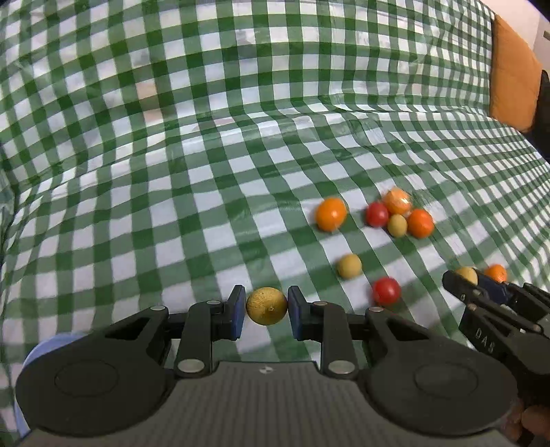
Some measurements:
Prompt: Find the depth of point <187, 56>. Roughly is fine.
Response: It's roughly 34 cm from the lens.

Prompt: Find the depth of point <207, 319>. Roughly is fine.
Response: It's roughly 9 cm from the lens.

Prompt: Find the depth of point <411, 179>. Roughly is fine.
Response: It's roughly 35 cm from the lens.

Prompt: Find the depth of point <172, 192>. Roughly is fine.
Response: It's roughly 32 cm from the lens.

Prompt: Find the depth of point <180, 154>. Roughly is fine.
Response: It's roughly 36 cm from the lens.

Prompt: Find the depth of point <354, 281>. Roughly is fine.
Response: It's roughly 26 cm from the lens.

